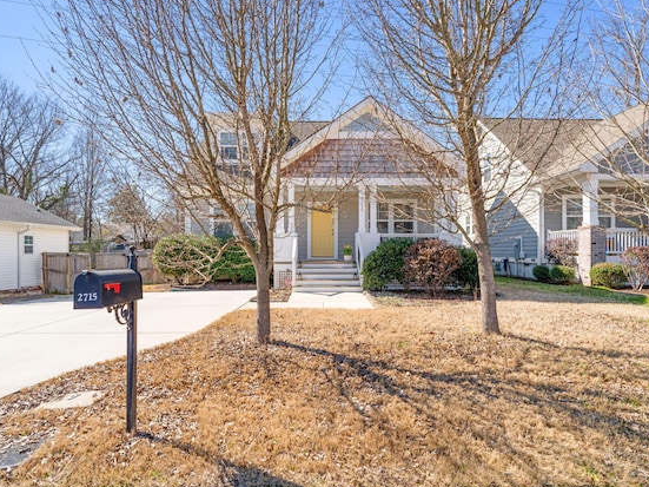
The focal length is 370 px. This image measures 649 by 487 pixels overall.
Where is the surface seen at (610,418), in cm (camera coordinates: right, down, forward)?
(235, 143, 307)

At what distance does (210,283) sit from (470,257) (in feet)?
29.0

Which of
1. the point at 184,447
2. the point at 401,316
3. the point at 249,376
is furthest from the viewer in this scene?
the point at 401,316

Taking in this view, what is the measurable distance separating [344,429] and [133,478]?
1.45 m

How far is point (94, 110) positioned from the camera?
3911 mm

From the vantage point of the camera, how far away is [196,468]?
242 centimetres

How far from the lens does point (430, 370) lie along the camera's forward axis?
13.0 ft

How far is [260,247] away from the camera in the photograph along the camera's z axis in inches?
179

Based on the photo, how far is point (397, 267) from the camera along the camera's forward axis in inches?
398

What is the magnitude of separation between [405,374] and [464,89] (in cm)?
323

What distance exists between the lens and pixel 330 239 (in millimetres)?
14119

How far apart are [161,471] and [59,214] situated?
3506 cm

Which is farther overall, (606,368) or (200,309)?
(200,309)

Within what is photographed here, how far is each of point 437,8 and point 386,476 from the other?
15.5 ft

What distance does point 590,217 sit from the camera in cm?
1178

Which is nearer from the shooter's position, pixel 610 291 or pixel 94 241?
pixel 610 291

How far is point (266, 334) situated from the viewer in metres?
4.68

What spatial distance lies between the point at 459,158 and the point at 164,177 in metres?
3.67

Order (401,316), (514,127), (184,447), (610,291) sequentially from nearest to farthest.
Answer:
(184,447)
(514,127)
(401,316)
(610,291)

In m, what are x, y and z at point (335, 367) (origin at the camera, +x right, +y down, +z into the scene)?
(0.11, 1.33, 4.02)

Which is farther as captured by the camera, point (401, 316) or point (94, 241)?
point (94, 241)

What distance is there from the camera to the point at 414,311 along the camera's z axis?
736 cm

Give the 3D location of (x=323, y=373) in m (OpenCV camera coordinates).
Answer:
(-0.01, 1.35, 3.88)
